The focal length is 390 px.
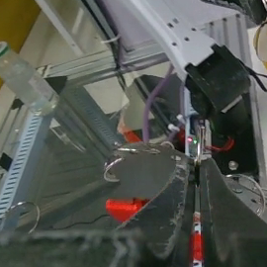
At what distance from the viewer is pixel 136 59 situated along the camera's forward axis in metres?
0.851

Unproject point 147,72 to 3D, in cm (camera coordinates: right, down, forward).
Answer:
(3.3, -13.4, 85.1)

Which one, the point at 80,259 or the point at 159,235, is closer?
the point at 80,259

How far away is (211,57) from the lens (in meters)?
0.510

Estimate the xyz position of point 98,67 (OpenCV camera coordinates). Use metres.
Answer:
(-0.077, -0.151, 0.904)

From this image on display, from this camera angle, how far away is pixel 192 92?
530 mm

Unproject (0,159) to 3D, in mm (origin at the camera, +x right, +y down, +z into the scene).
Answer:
(-257, 51, 817)

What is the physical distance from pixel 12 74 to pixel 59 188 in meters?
0.254

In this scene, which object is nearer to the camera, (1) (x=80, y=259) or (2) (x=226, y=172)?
(1) (x=80, y=259)

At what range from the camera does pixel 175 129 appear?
65.9 cm

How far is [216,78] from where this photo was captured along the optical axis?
504 millimetres

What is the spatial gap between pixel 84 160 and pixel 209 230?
0.867m

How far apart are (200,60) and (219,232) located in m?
0.455

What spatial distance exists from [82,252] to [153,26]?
0.508 m

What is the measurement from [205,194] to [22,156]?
75.2 cm

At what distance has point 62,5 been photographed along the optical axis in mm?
2940

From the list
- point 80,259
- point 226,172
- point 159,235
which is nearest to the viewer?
point 80,259

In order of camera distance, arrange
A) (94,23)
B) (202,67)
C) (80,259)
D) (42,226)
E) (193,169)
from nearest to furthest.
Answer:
(80,259), (193,169), (202,67), (42,226), (94,23)

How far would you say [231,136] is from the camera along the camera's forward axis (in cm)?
58.0

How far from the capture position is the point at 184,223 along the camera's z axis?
0.276ft

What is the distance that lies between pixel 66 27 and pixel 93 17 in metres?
1.414

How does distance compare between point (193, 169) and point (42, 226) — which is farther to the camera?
point (42, 226)

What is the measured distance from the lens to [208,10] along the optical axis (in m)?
0.803
